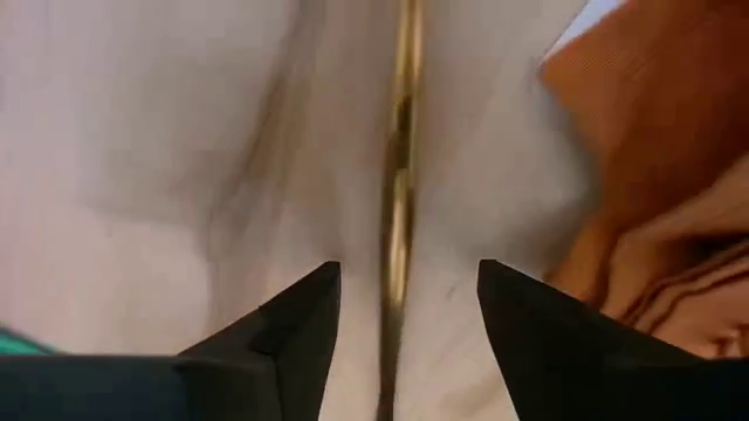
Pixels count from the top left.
Prompt: Tell me the distance from the camera to the slim gold utensil @ [399, 222]. Measure in centimetres.
Response: 10.0

Prompt: In the hand cam, gripper up or down to aim squarely at the slim gold utensil @ [399, 222]?
Response: up

Prompt: How far left or right of the fingertips is the slim gold utensil @ [399, 222], in centimetres? Positive means left.
Response: +0.4

